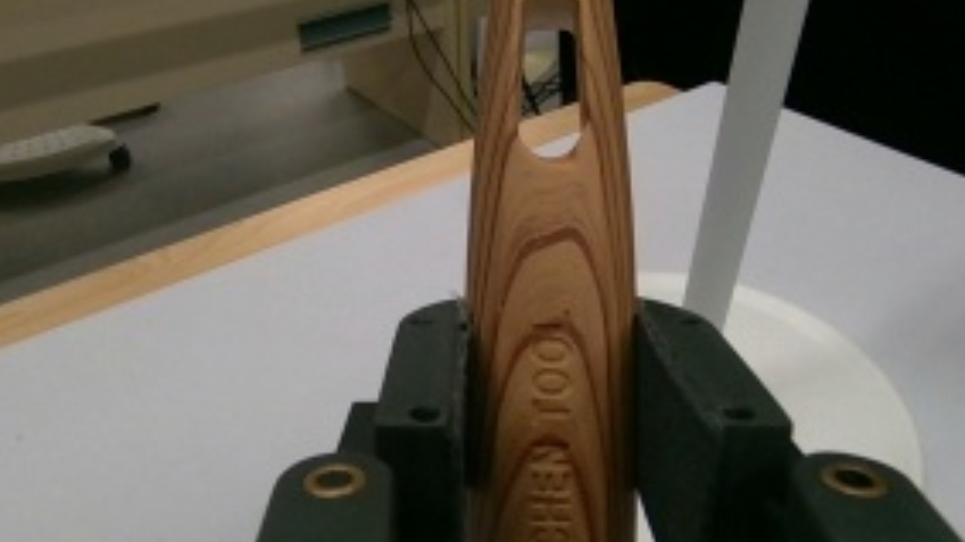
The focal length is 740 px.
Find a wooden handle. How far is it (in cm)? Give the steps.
Pixel: (554, 274)
Endpoints: (475, 342), (629, 342)
Apparent span = 629 - 475 = 154 px
Physical span ≈ 2.0 cm
Depth = focal length × physical span / apparent span = 740 × 2.0 / 154 = 9.6 cm
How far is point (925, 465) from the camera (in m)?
0.333
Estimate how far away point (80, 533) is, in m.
0.311
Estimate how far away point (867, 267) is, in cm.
44.6
